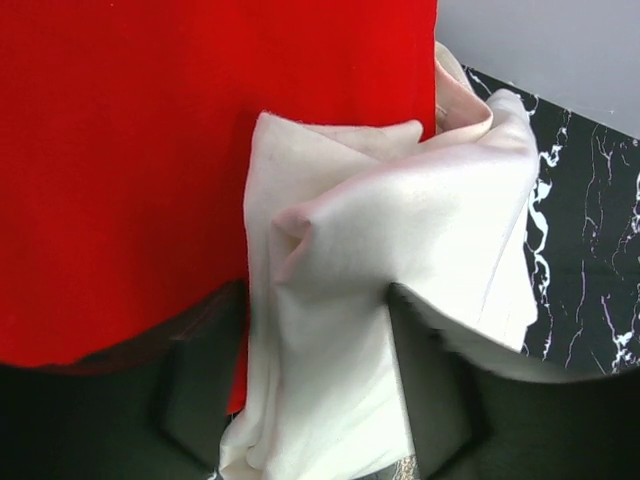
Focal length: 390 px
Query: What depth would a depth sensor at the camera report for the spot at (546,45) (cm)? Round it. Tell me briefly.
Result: Somewhere near 27 centimeters.
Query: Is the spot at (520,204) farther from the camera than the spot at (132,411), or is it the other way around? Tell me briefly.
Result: I think the spot at (520,204).
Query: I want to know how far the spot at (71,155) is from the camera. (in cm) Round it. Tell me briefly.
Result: Somewhere near 12 centimeters.
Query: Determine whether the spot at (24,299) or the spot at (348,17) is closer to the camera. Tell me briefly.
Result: The spot at (24,299), I think.
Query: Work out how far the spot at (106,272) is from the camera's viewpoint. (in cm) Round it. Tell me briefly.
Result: The camera is 13 centimeters from the spot at (106,272).
